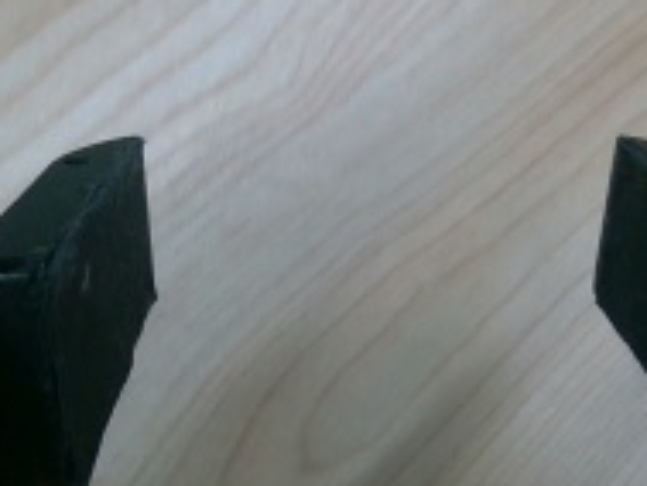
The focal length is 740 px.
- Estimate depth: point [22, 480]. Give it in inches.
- approximately 3.1 in
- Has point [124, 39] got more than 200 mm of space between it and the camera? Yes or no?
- no
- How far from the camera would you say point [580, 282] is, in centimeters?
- approximately 13.6 cm
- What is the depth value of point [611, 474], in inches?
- approximately 4.9 in
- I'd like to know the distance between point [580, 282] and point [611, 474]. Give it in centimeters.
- approximately 3.3 cm
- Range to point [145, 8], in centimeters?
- approximately 15.4 cm
